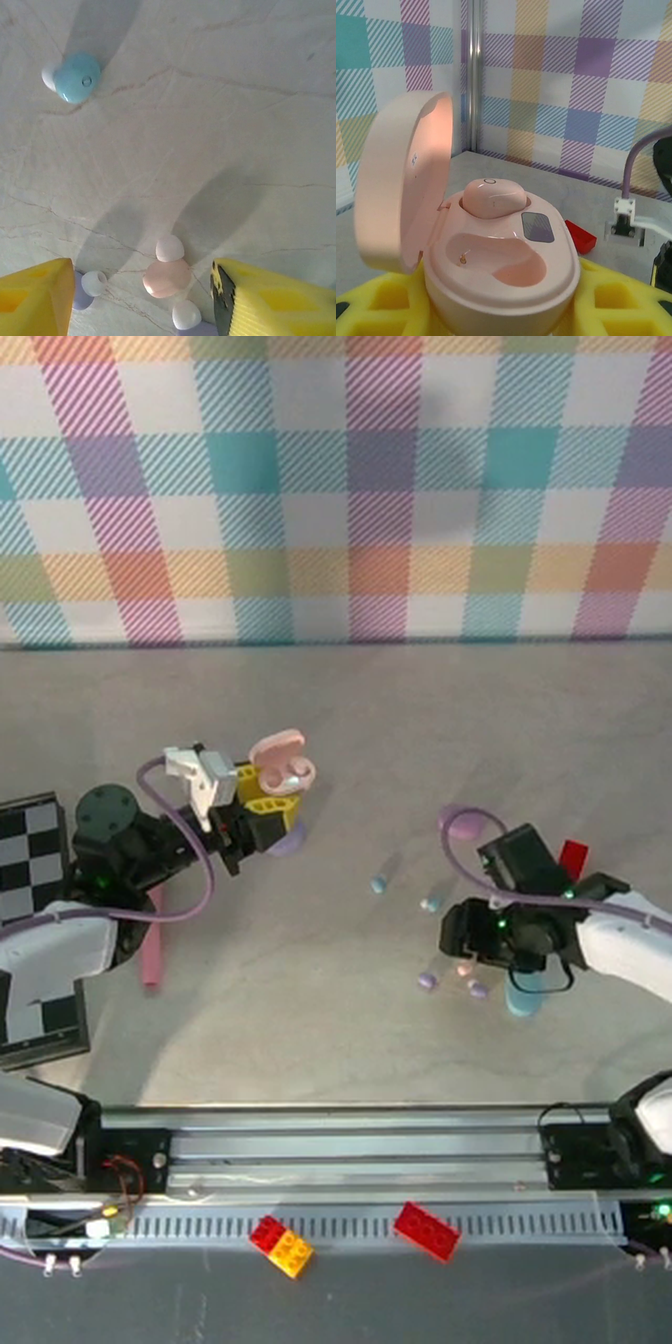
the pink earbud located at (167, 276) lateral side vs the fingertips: right
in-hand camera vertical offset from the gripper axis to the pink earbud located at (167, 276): 23 mm down
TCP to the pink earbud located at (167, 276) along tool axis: 19 mm
